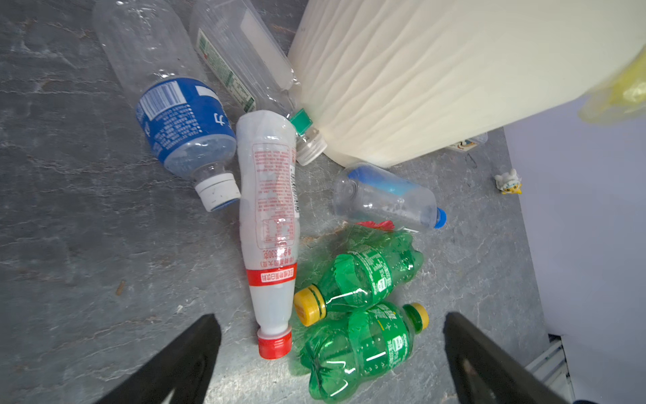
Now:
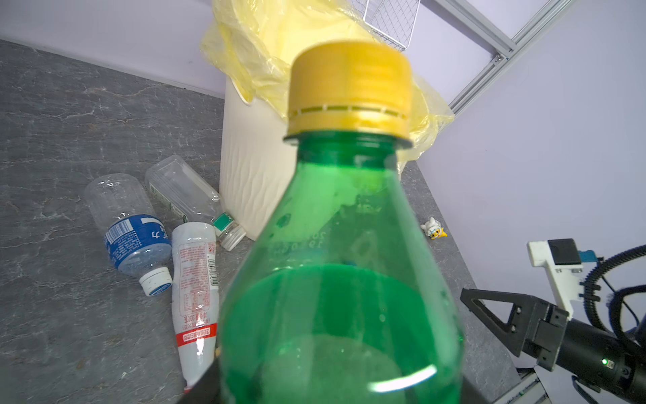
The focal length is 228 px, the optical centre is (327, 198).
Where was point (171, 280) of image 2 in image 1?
[239, 194]
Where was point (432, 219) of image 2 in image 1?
[513, 172]
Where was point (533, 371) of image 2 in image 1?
[559, 338]
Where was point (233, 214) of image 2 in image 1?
[313, 113]
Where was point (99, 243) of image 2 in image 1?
[124, 116]
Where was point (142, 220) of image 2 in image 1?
[198, 90]
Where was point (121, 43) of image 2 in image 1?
out of view
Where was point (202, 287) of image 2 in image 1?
[287, 213]
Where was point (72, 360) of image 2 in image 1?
[108, 282]
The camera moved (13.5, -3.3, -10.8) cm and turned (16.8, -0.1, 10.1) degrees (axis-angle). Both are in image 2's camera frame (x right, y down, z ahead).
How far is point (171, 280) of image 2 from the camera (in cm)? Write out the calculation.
Same point in image 1: (239, 194)
Lens distortion: small
Without the rotation = (239, 194) rotated by (-16.8, 0.1, -10.1) degrees = (242, 279)
Disparity in x = 242 − 171 = 71 px
Pixels from centre = 242 − 327 = -85 px
Depth = (focal length × move right − pixels from centre × move ahead) ÷ disparity = (228 × 13.5 − (-85) × (-10.8)) ÷ 71 = (3078 − 918) ÷ 71 = 2160 ÷ 71 = 30.4 cm
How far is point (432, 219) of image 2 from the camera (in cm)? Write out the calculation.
Same point in image 1: (513, 172)
Lens distortion: small
Without the rotation = (513, 172) rotated by (-16.8, 0.1, -10.1) degrees = (510, 207)
Disparity in x = 510 − 432 = 78 px
Pixels from centre = 510 − 327 = 183 px
Depth = (focal length × move right − pixels from centre × move ahead) ÷ disparity = (228 × 13.5 − 183 × (-10.8)) ÷ 78 = (3078 − (-1976.4)) ÷ 78 = 5054.4 ÷ 78 = 64.8 cm
